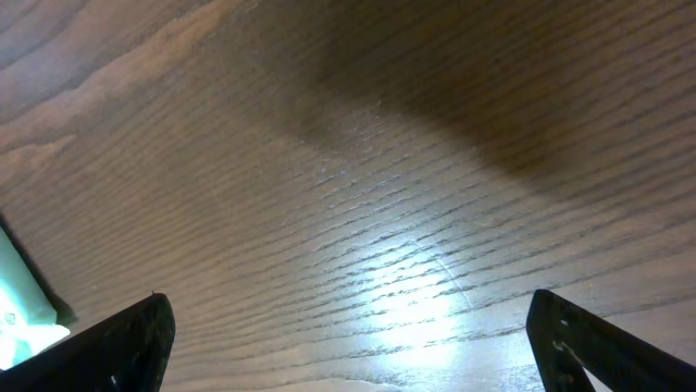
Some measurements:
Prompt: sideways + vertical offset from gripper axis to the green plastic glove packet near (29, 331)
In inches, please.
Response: The gripper should go 7.7 in left and 3.8 in down.

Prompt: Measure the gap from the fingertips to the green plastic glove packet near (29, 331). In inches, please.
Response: 9.2 in away.

